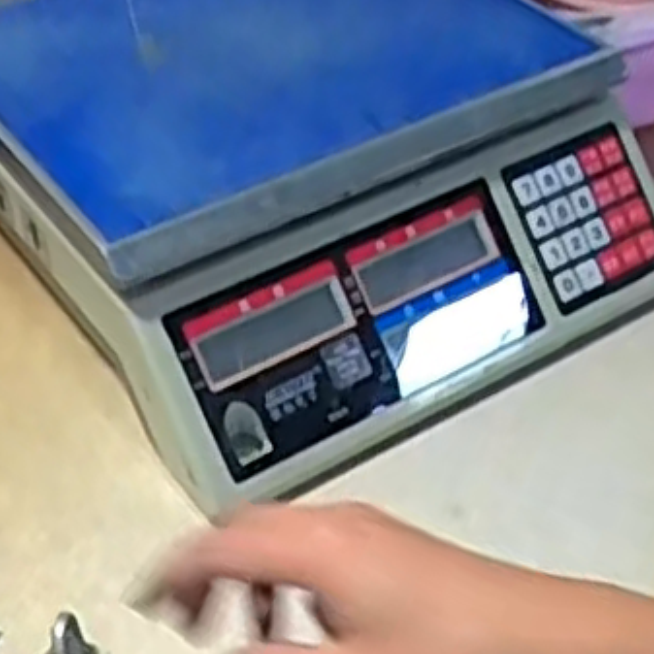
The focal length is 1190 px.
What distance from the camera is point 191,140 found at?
0.528 meters

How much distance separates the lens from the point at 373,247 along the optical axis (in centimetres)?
53.2

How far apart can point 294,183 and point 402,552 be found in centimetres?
19.9

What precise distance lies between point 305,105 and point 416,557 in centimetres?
27.1

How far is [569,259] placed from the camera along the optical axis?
22.66 inches

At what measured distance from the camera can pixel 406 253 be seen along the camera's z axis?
54.0 centimetres

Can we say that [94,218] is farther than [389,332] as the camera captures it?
No

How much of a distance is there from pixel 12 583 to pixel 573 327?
0.929ft

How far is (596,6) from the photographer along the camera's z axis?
75.4 cm

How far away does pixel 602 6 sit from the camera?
75.0cm

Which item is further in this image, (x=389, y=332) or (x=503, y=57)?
(x=503, y=57)

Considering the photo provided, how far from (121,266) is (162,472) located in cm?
9.6

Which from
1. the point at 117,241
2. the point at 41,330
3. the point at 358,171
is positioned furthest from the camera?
the point at 41,330

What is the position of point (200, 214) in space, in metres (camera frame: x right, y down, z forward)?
(-0.052, -0.046, 0.484)

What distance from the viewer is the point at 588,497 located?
1.631 ft

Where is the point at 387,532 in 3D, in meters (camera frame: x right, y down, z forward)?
(0.018, 0.062, 0.356)

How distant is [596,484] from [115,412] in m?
0.214

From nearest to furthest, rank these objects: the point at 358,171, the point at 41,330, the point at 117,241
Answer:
1. the point at 117,241
2. the point at 358,171
3. the point at 41,330

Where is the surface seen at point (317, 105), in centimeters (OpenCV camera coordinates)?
(-0.5, -10.3, 55.6)

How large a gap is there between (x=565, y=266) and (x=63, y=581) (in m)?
0.276

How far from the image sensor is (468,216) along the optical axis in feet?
1.829

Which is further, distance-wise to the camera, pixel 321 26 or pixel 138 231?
pixel 321 26

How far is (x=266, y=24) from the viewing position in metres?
0.605
